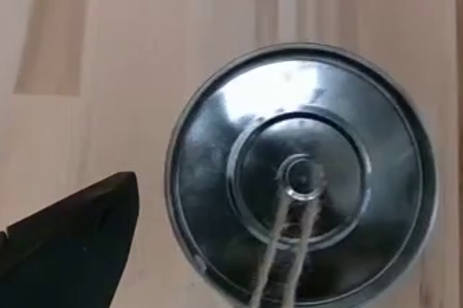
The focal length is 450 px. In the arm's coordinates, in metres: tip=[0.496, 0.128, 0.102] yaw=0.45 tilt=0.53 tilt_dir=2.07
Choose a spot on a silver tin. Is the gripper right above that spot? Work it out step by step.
Silver tin: at (298, 179)
Spot straight below the gripper: (309, 188)
Offset right in the image ~ -0.003 m
Offset up in the image ~ 0.003 m
Image right, in the arm's axes = (cos(yaw), sin(yaw)) = (cos(0.45), sin(0.45)) = (0.900, 0.435)
Image up, in the arm's axes = (-sin(yaw), cos(yaw)) = (-0.435, 0.900)
Move = offset right * image right + offset up * image up = -0.003 * (0.900, 0.435) + 0.003 * (-0.435, 0.900) = (-0.004, 0.001) m
New position = tip + move = (0.496, 0.128) + (-0.004, 0.001) = (0.492, 0.129) m
Distance to move = sqrt((-0.004)**2 + 0.001**2) = 0.004 m
Lined up (within 0.02 m)? 0.004 < 0.02, so yes
